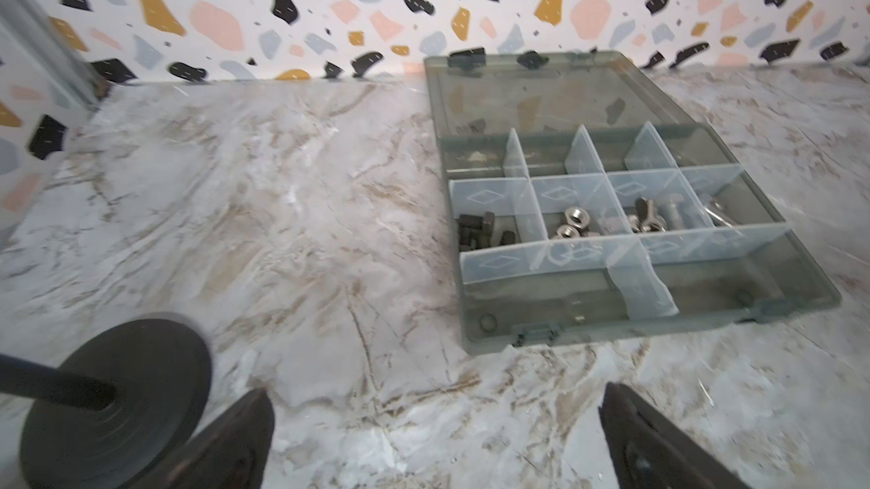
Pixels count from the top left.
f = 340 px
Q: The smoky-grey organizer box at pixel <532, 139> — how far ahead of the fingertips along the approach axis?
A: Still 290 millimeters.
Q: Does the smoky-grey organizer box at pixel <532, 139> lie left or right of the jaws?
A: My answer: right.
